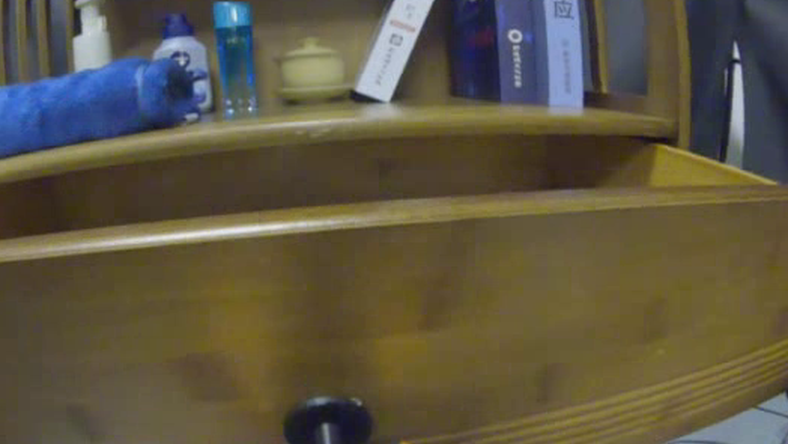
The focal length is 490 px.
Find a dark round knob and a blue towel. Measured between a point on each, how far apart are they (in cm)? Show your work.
Dark round knob: pixel (327, 425), depth ≈ 14.0 cm
Blue towel: pixel (107, 101), depth ≈ 28.3 cm
Offset across the image ≈ 23.9 cm
Depth offset = 28.3 − 14.0 = 14.3 cm
Straight-line distance = √(offset across the image² + depth offset²) = √(23.9² + 14.3²) = 27.9 cm
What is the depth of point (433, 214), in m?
0.128
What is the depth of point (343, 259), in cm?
12.8
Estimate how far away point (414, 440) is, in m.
0.155
